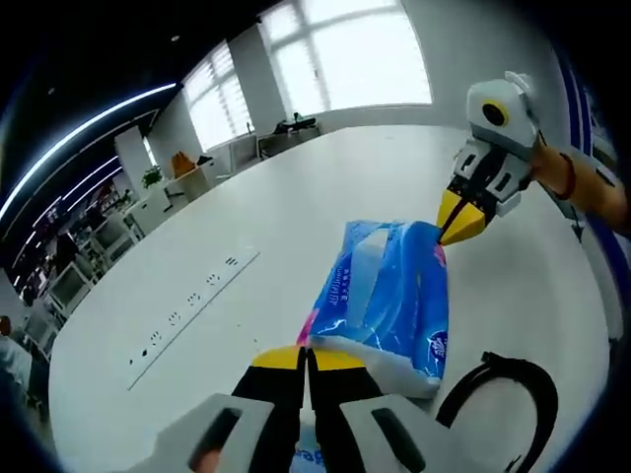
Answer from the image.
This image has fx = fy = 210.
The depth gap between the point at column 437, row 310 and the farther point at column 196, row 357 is six centimetres.
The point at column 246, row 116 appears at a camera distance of two hundred eighty-five centimetres.
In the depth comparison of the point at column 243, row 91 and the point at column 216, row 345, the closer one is the point at column 216, row 345.
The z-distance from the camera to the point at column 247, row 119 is two hundred eighty-seven centimetres.
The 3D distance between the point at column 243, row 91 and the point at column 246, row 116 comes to forty-eight centimetres.
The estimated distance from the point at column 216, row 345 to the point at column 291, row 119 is two hundred ninety-four centimetres.
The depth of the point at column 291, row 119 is two hundred forty-four centimetres.
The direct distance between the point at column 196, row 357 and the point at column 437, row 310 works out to twenty-four centimetres.
